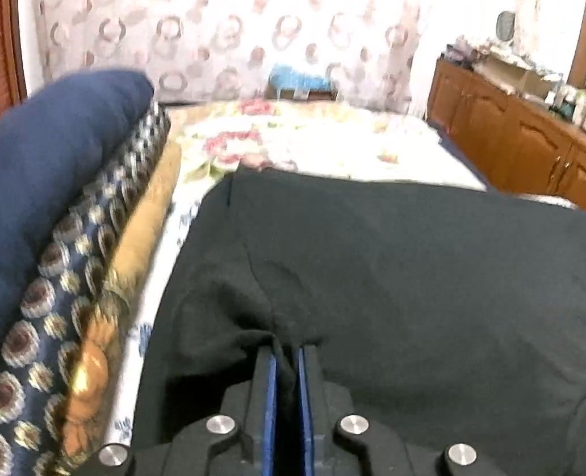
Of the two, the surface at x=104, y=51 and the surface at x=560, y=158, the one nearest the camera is the surface at x=560, y=158.
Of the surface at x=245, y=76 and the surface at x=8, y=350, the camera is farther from the surface at x=245, y=76.
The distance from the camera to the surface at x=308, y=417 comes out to 0.08 metres.
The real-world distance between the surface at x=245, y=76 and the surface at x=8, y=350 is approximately 1.96 metres.
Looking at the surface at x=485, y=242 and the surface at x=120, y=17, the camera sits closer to the surface at x=485, y=242.
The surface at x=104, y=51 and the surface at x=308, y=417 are 2.06 metres apart.
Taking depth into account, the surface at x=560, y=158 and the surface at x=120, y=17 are 2.19 metres apart.
